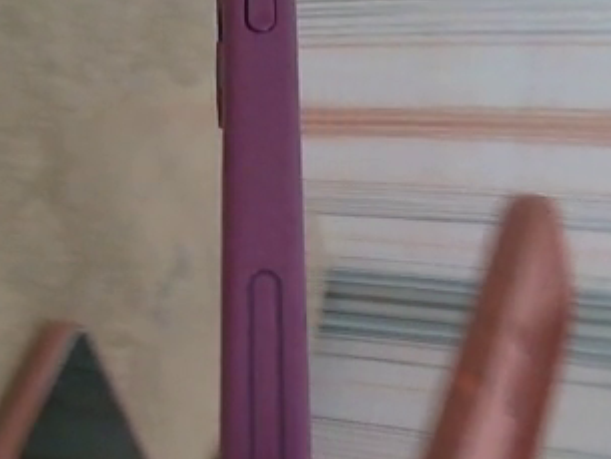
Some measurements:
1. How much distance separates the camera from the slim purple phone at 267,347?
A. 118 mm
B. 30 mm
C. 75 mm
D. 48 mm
C
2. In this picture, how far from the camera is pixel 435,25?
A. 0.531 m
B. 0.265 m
A
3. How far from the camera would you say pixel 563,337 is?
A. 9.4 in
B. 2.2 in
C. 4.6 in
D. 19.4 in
A
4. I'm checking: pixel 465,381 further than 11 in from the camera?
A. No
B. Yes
A
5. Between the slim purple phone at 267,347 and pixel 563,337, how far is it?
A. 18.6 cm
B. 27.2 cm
A
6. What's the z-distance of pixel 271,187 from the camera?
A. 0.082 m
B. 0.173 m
A
